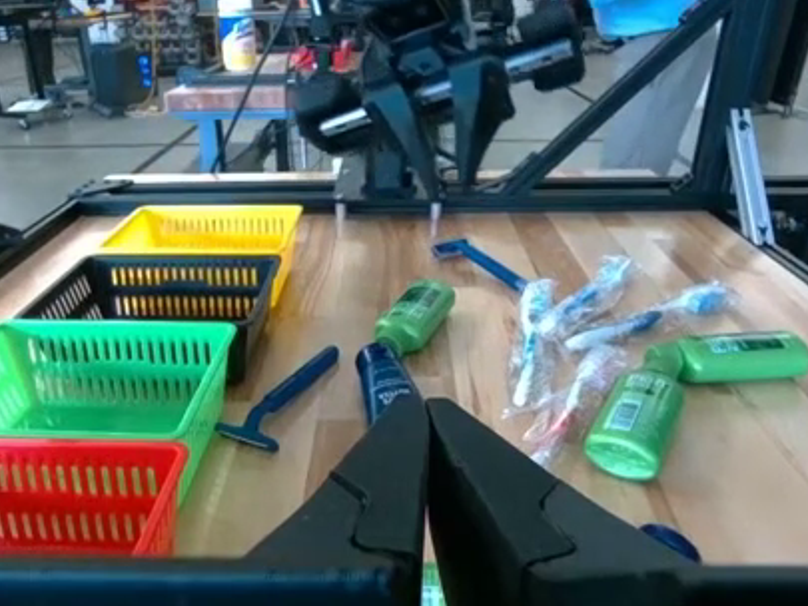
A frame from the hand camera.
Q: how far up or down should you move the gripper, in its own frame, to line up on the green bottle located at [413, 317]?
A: 9.9 centimeters down
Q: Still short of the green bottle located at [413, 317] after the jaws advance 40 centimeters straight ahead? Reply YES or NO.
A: NO
